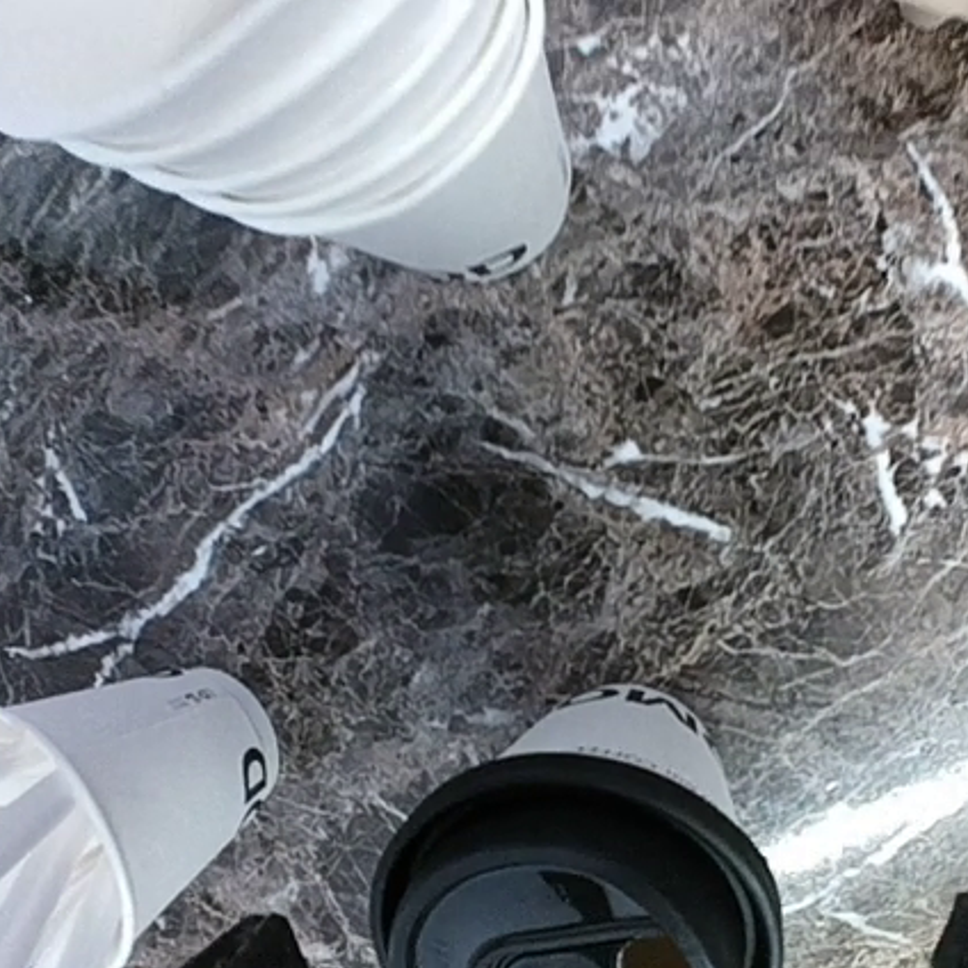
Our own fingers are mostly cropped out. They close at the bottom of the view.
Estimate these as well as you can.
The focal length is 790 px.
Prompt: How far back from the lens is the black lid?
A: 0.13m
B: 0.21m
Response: A

